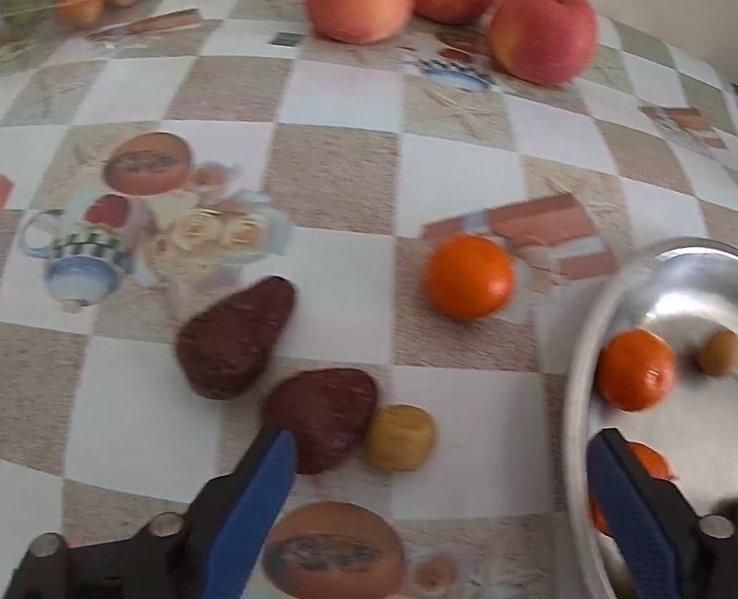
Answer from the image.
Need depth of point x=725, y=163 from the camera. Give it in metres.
Its depth is about 0.28 meters.
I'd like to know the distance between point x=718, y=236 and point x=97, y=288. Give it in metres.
Roughly 0.35 meters.
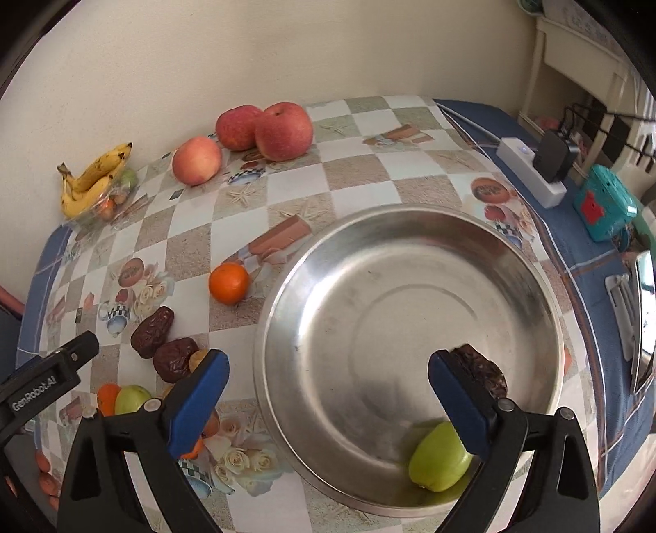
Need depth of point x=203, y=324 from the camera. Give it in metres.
Its depth is about 0.21 meters.
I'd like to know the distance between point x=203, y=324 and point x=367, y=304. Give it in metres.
Roughly 0.14 meters.
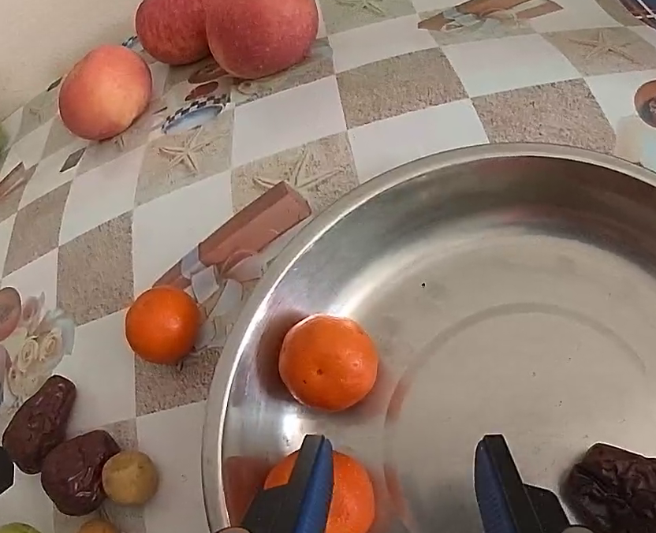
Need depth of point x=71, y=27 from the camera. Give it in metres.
Its depth is about 0.39 meters.
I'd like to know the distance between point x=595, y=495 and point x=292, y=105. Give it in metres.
Roughly 0.25 meters.
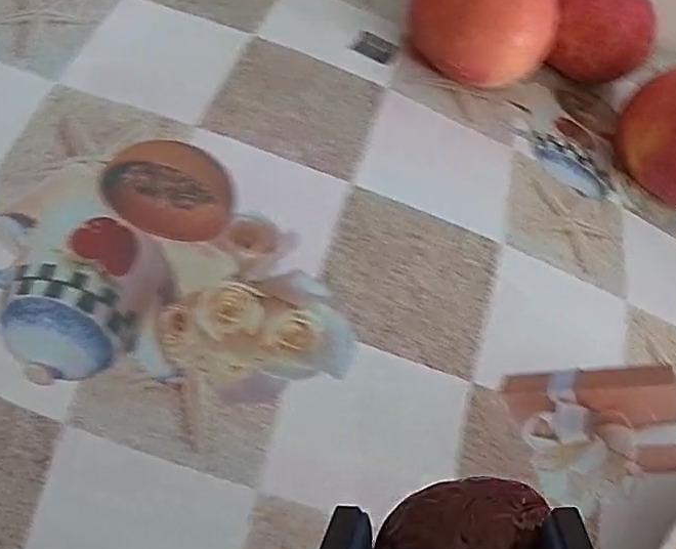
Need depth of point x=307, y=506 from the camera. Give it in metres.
Its depth is about 0.19 meters.
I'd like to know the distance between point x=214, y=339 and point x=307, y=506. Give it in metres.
Roughly 0.06 meters.
